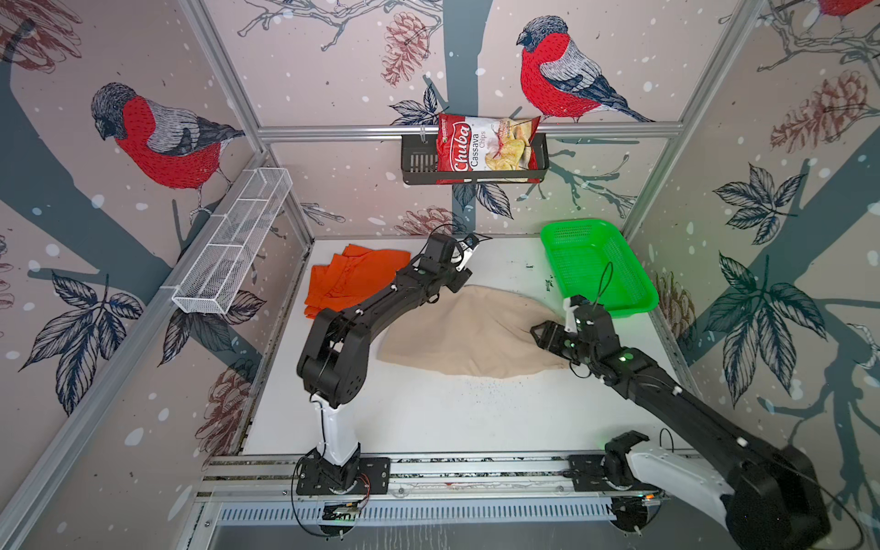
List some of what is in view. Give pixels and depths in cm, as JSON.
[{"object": "red cassava chips bag", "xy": [466, 143], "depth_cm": 88.9}, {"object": "aluminium base rail", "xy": [486, 478], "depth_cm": 75.9}]
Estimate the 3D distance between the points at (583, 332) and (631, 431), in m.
0.248
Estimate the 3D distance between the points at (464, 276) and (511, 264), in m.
0.366
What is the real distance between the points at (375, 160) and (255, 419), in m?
0.780
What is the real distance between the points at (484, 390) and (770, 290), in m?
0.668
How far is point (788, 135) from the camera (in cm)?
65.5
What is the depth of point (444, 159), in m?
0.903
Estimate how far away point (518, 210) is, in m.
1.200
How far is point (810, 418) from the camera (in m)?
0.638
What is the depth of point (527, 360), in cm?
88.7
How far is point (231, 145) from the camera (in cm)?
86.1
